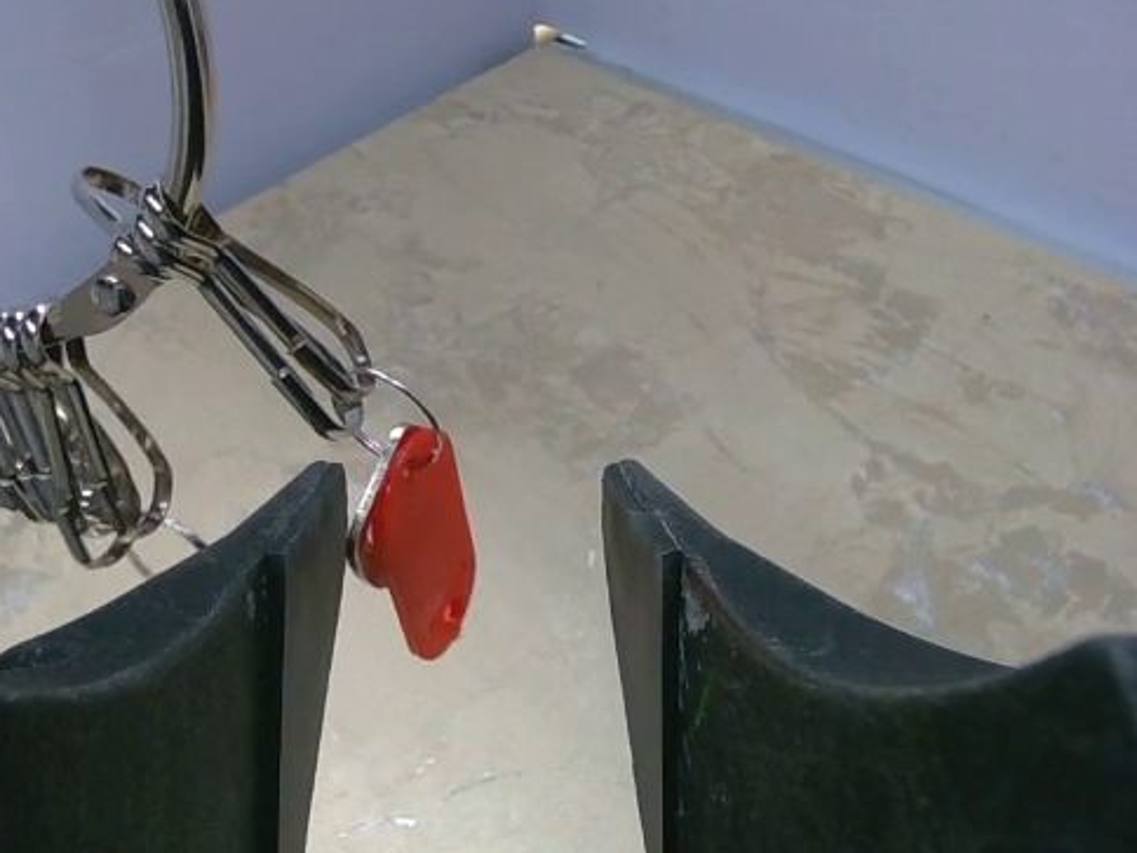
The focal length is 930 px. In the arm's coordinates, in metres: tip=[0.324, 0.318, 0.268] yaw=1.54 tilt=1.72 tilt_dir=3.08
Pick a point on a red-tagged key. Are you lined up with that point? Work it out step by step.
Red-tagged key: at (414, 546)
Spot straight below the gripper: (473, 479)
Offset right in the picture ≈ -0.010 m
Offset up in the picture ≈ -0.010 m
Picture right, in the arm's axes = (cos(yaw), sin(yaw)) = (cos(1.54), sin(1.54)) = (0.031, 1.000)
Picture up, in the arm's axes = (-sin(yaw), cos(yaw)) = (-1.000, 0.031)
Move = offset right × picture right + offset up × picture up = -0.010 × (0.031, 1.000) + (-0.010) × (-1.000, 0.031) = (0.010, -0.010) m
Goal = tip + move = (0.324, 0.318) + (0.010, -0.010) = (0.334, 0.308) m
Distance to move = √(0.010² + (-0.010)²) = 0.014 m
Lined up (within 0.02 m)? 0.014 < 0.02, so yes
